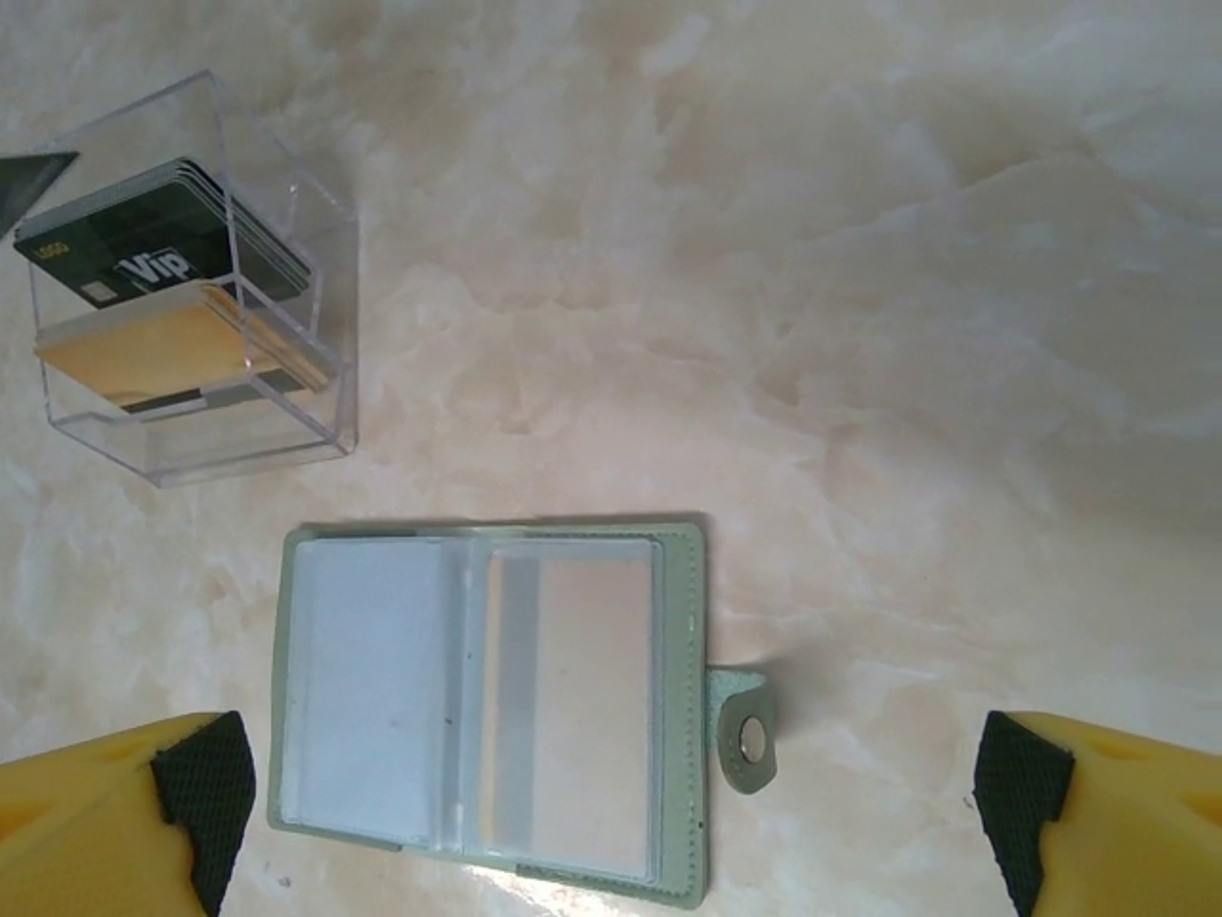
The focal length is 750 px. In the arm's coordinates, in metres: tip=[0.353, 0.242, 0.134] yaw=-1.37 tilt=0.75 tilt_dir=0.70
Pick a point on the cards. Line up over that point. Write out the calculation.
Cards: at (144, 249)
Spot straight below the gripper: (797, 675)
Offset right in the picture: about -0.201 m
Offset up in the picture: about 0.139 m
Picture right, in the arm's axes = (cos(yaw), sin(yaw)) = (cos(-1.37), sin(-1.37)) = (0.199, -0.980)
Picture up, in the arm's axes = (-sin(yaw), cos(yaw)) = (0.980, 0.199)
Move = offset right * picture right + offset up * picture up = -0.201 * (0.199, -0.980) + 0.139 * (0.980, 0.199) = (0.096, 0.225) m
Target = tip + move = (0.353, 0.242) + (0.096, 0.225) = (0.449, 0.467) m
Length of the move = sqrt(0.096^2 + 0.225^2) = 0.245 m
Lined up to begin with (within 0.02 m)? 0.245 >= 0.02, so no
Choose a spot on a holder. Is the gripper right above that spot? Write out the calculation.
Holder: at (487, 698)
Spot straight below the gripper: (797, 675)
Offset right in the picture: about -0.095 m
Offset up in the picture: about -0.008 m
Picture right, in the arm's axes = (cos(yaw), sin(yaw)) = (cos(-1.37), sin(-1.37)) = (0.199, -0.980)
Picture up, in the arm's axes = (-sin(yaw), cos(yaw)) = (0.980, 0.199)
Move = offset right * picture right + offset up * picture up = -0.095 * (0.199, -0.980) + (-0.008) * (0.980, 0.199) = (-0.027, 0.092) m
Target = tip + move = (0.353, 0.242) + (-0.027, 0.092) = (0.326, 0.334) m
Length of the move = sqrt((-0.027)^2 + 0.092^2) = 0.096 m
Lined up (within 0.02 m)? 0.096 >= 0.02, so no
